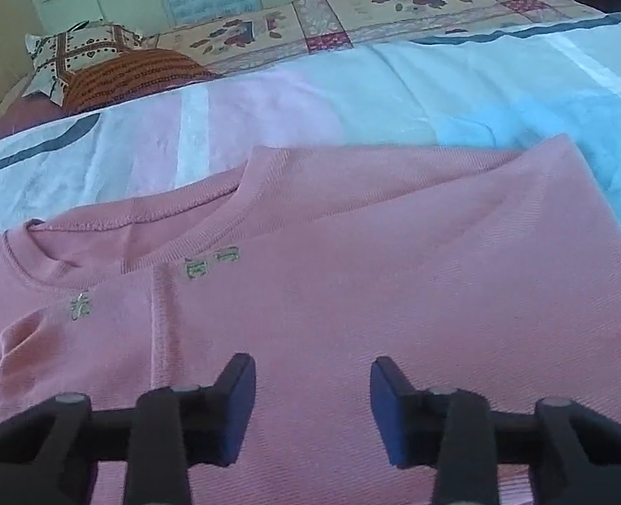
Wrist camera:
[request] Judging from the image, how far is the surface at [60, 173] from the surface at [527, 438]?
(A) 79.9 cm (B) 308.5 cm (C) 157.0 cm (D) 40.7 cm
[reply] D
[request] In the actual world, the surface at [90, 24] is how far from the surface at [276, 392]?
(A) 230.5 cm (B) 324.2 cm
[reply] A
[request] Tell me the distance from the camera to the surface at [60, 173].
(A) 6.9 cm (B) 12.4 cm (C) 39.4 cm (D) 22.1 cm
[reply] C
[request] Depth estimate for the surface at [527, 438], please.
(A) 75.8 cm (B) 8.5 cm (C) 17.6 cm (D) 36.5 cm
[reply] B
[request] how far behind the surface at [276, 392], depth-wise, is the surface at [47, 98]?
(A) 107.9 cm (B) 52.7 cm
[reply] A
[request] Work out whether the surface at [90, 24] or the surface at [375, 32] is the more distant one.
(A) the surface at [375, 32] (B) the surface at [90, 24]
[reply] B
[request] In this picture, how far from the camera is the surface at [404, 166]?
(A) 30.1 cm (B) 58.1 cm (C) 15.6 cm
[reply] A
